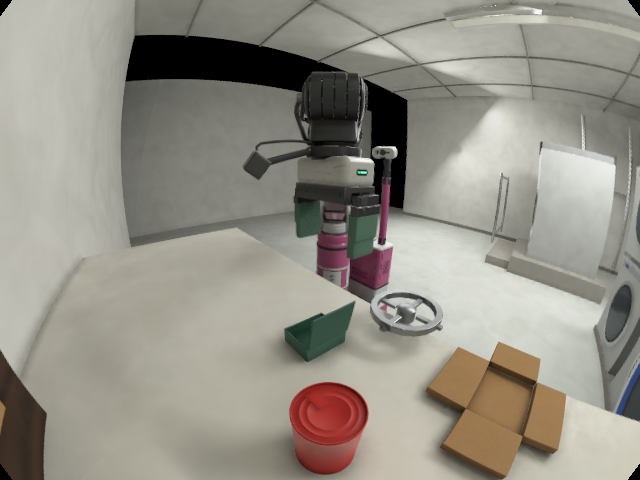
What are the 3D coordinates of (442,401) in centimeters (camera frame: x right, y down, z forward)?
(20.4, 26.8, 28.9)

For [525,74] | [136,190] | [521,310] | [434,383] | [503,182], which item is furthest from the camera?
[503,182]

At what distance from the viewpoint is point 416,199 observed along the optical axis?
19.737 feet

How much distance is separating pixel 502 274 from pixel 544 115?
3.85 m

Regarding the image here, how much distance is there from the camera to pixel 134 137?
11.162ft

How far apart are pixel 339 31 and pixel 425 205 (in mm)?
4725

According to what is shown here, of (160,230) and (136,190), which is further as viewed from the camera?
(160,230)

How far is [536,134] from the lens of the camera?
3.14 meters

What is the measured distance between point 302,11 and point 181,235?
14.061ft

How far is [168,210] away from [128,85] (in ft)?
9.71

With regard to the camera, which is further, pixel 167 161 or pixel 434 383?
pixel 167 161

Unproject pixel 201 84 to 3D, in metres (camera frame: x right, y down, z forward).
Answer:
(-2.614, -3.430, 3.936)

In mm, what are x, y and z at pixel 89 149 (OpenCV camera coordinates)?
(-1512, -594, 926)

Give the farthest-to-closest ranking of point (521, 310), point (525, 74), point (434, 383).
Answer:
point (525, 74) > point (521, 310) > point (434, 383)

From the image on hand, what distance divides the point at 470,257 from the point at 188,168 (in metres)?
5.67

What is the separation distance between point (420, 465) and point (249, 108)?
6.06 metres

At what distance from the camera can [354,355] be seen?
16.70 inches

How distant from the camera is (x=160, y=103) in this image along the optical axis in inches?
138.74

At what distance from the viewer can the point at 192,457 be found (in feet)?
0.62

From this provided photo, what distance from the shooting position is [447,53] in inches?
99.90

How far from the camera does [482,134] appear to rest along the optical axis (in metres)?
4.17

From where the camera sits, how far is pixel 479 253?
133.54 inches

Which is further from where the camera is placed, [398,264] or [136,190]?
[136,190]
